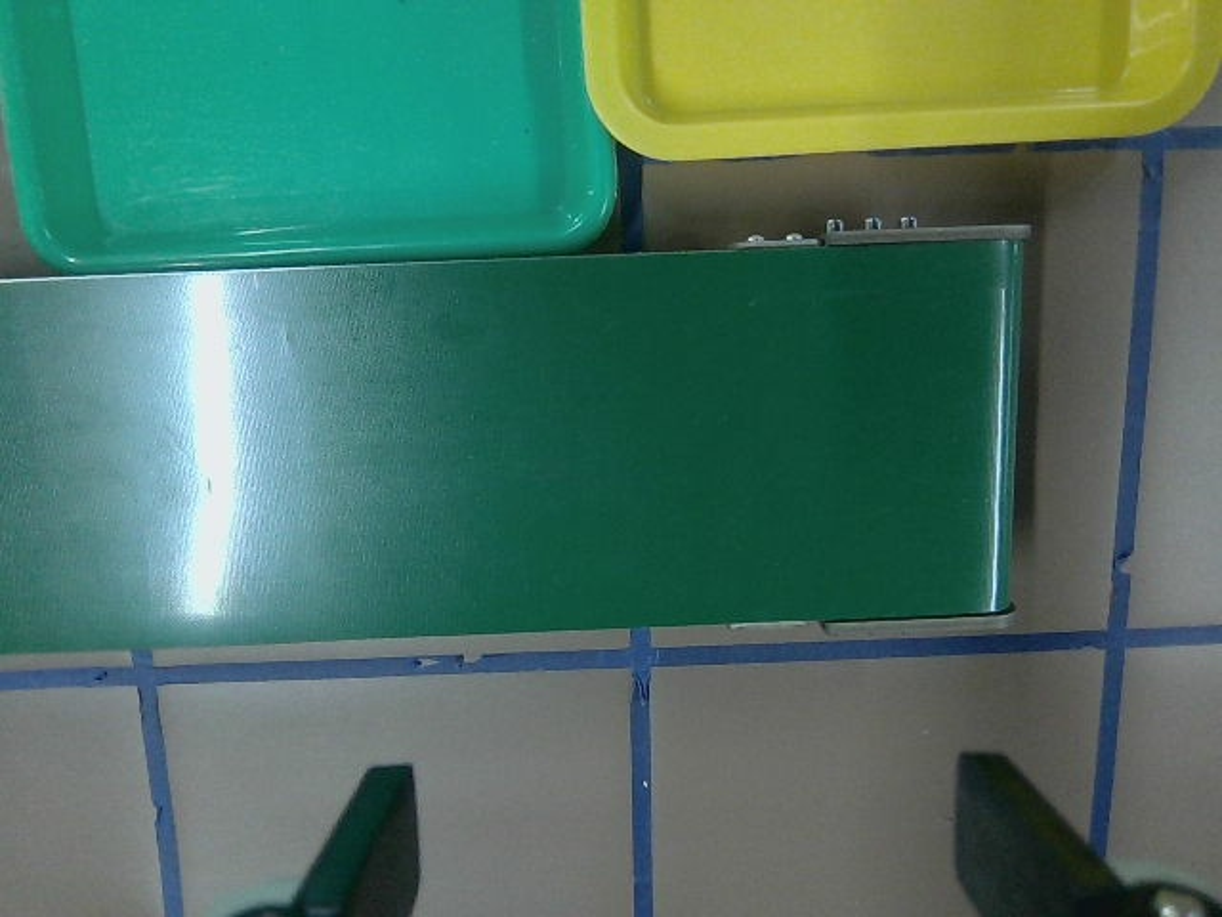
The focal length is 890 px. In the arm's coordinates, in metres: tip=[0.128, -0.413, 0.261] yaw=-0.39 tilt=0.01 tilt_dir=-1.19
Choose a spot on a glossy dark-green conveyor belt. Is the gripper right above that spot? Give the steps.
Glossy dark-green conveyor belt: at (613, 440)
Going straight down, the gripper lands at: (641, 543)
Offset right in the image: about -0.010 m
Offset up in the image: about 0.042 m
Image right, in the arm's axes = (cos(yaw), sin(yaw)) = (cos(-0.39), sin(-0.39)) = (0.925, -0.380)
Image up, in the arm's axes = (-sin(yaw), cos(yaw)) = (0.380, 0.925)
Move = offset right * image right + offset up * image up = -0.010 * (0.925, -0.380) + 0.042 * (0.380, 0.925) = (0.007, 0.043) m
New position = tip + move = (0.128, -0.413) + (0.007, 0.043) = (0.135, -0.370) m
Length of the move = sqrt(0.007^2 + 0.043^2) = 0.044 m
Lined up (within 0.02 m)? 0.044 >= 0.02, so no
